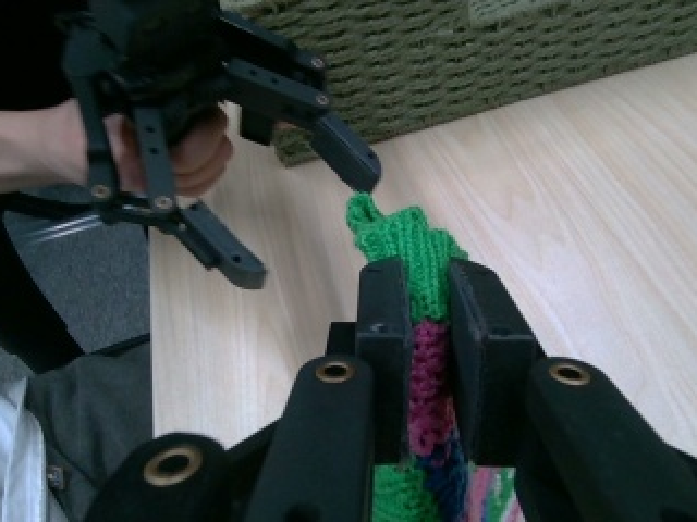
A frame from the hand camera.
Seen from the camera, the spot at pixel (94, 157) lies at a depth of 19.3 cm.
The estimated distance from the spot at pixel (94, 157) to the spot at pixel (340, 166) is 10.6 cm.
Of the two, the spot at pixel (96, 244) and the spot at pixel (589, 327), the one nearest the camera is the spot at pixel (589, 327).
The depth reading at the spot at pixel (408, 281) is 10.3 cm.
